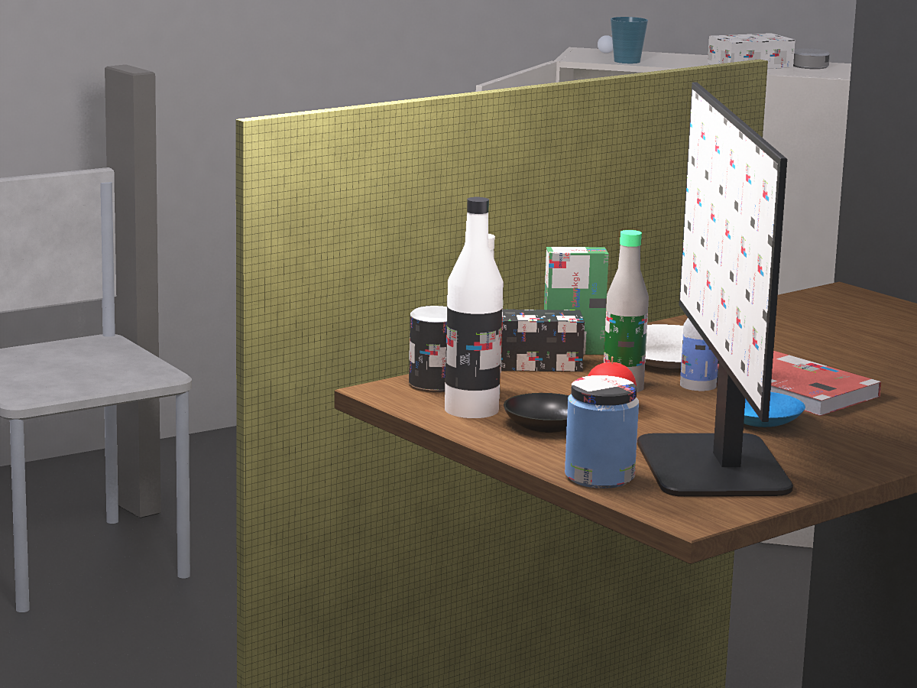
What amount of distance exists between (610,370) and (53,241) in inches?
85.14

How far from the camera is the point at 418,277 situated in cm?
341.9

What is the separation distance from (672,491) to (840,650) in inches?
51.77

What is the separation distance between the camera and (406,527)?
353.1 centimetres

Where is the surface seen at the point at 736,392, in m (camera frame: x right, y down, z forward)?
(0.356, 0.062, 2.751)

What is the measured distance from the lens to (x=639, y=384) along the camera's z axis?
310.6 centimetres

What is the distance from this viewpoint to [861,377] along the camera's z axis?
3.129 m

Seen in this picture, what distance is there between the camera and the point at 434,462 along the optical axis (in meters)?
3.537

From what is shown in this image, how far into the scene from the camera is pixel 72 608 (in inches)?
181.14

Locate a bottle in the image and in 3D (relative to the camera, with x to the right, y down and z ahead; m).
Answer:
(627, 310), at (0.241, -0.047, 3.065)

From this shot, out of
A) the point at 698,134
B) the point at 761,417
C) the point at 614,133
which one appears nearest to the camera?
the point at 761,417

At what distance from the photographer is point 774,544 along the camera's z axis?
16.626ft

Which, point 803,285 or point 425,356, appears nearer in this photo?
point 425,356

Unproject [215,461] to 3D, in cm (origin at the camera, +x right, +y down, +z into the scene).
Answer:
(-62.2, 30.1, 551.6)

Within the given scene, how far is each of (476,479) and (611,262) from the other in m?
0.443

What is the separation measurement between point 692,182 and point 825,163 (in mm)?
1958

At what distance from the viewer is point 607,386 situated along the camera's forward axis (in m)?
2.715

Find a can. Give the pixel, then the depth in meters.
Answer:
(428, 348), 3.060 meters

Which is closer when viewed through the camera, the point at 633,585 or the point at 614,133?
the point at 614,133
